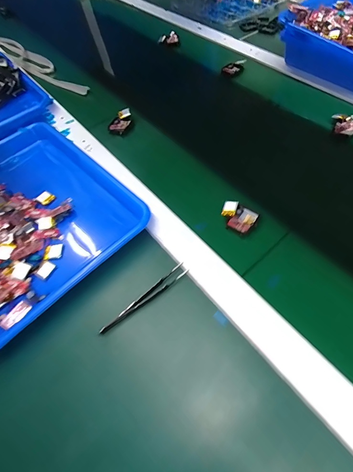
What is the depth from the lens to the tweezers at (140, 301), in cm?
34.1
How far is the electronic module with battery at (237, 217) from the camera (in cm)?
39.9
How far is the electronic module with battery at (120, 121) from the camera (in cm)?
54.9
